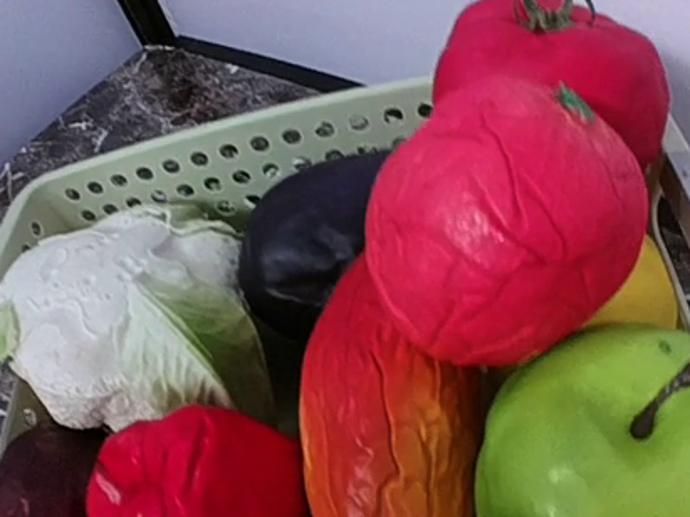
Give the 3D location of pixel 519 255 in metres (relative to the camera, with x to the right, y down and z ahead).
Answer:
(0.034, -0.001, 0.107)

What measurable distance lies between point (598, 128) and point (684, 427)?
0.068 m

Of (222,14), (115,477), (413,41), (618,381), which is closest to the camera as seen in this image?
(618,381)

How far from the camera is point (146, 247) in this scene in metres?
0.225

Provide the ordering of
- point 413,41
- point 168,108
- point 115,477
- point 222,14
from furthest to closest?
point 222,14, point 168,108, point 413,41, point 115,477

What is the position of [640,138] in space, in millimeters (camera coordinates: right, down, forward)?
(86, -36, 151)

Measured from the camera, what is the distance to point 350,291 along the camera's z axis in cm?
16.4

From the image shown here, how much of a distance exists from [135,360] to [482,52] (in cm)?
15.1

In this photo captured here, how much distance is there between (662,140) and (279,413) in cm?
17.4

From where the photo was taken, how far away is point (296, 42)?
0.424 metres

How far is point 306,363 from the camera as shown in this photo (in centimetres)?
16.4

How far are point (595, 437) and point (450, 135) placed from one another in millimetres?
71

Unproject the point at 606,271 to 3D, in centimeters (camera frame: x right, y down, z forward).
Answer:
(5.5, 0.2, 11.3)

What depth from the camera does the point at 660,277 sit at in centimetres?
16.0

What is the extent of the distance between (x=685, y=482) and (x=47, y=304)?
21.5 centimetres

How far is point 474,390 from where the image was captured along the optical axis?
0.143 metres

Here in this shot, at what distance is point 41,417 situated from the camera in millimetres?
235

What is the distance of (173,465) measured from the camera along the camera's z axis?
13.9 centimetres

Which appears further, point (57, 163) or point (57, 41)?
point (57, 41)

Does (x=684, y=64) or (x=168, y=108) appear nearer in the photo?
(x=684, y=64)

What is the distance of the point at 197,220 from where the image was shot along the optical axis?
0.828 feet

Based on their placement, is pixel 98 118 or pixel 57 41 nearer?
pixel 98 118

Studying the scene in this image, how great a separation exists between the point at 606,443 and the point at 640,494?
0.014 m
